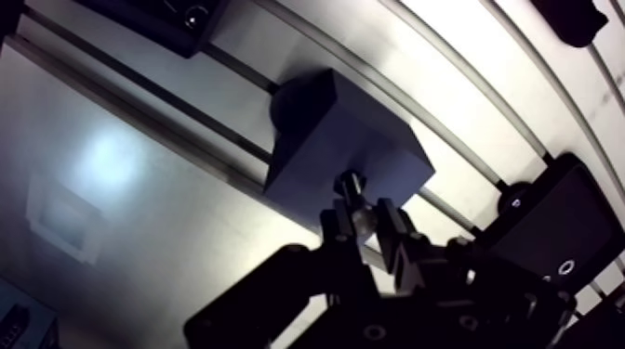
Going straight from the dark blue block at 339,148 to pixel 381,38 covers 9.2 centimeters.
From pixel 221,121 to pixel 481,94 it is 20.0 centimeters.
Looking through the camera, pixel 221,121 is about 26.4 centimeters away.
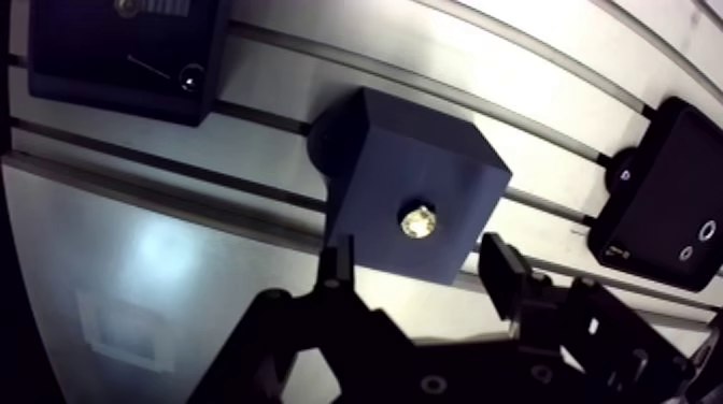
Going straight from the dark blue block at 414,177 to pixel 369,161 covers 2.3 centimeters.
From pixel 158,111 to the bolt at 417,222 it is 15.2 centimeters.
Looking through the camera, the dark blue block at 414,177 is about 18.9 centimeters away.
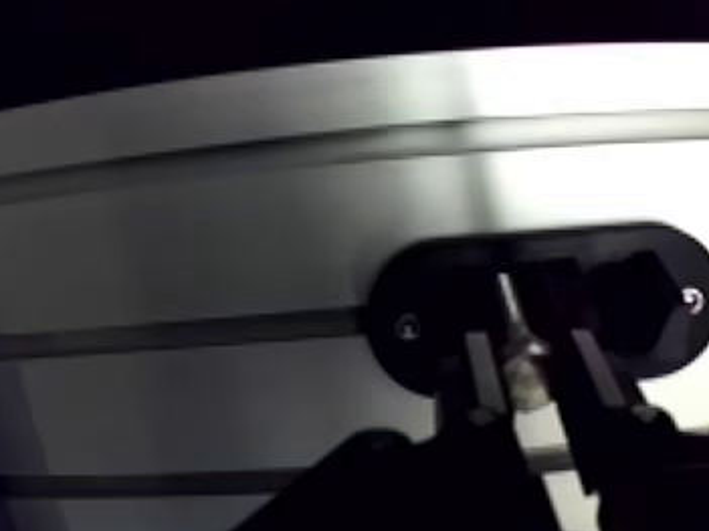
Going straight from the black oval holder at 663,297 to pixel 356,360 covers 9.1 centimeters.
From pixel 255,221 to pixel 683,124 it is 12.8 centimeters.
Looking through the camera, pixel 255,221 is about 22.0 centimeters away.
